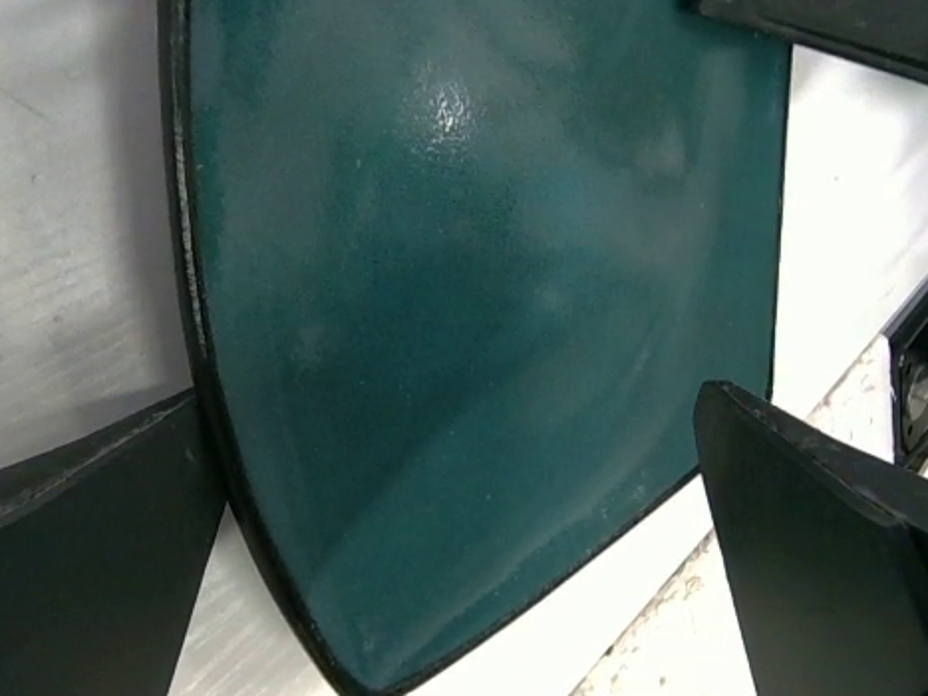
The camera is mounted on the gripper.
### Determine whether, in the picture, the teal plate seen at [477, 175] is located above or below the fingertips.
In the picture, the teal plate seen at [477, 175] is above the fingertips.

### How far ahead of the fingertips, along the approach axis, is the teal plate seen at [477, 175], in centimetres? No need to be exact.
About 4 centimetres along the axis.

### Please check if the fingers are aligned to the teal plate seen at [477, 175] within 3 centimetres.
Yes

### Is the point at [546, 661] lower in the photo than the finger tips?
Yes.

